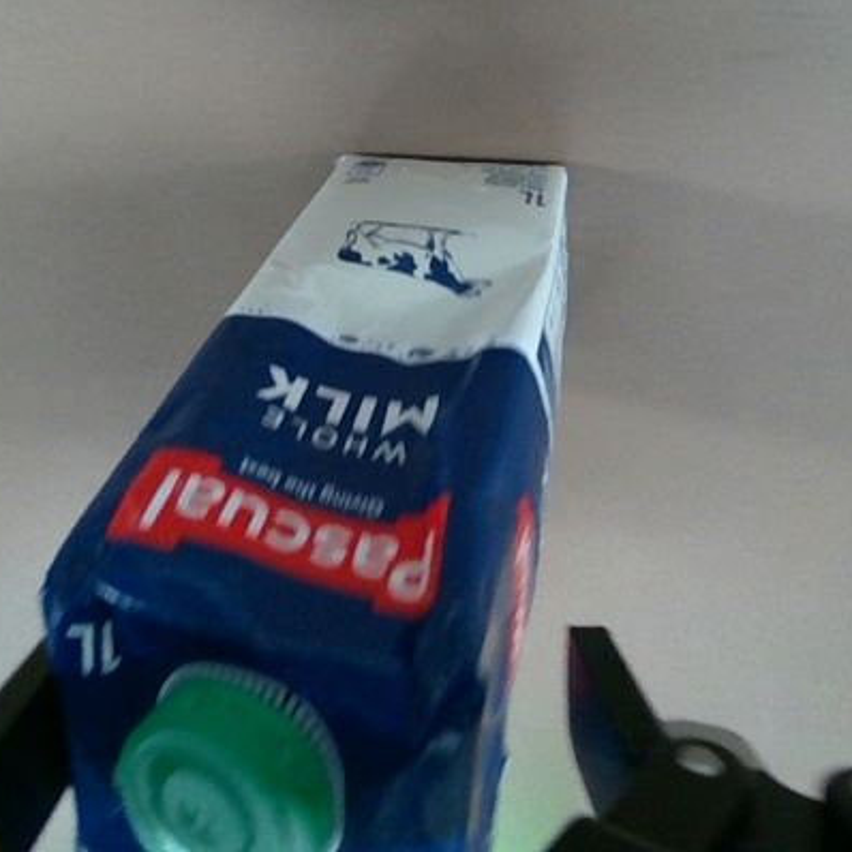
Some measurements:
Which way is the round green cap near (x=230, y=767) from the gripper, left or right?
Left, that's it.
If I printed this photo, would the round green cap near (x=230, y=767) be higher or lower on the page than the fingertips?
The round green cap near (x=230, y=767) is lower in the photo.
